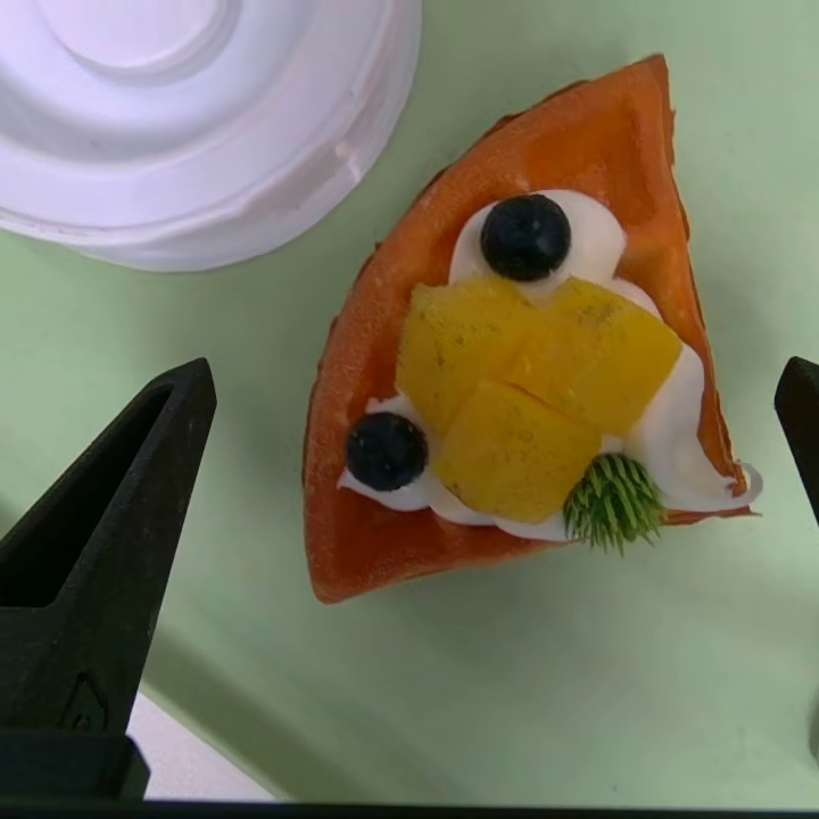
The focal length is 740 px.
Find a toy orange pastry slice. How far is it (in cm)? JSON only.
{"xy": [516, 428], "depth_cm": 10.1}
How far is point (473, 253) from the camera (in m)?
0.113
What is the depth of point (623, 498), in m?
0.111
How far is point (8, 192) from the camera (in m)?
0.125
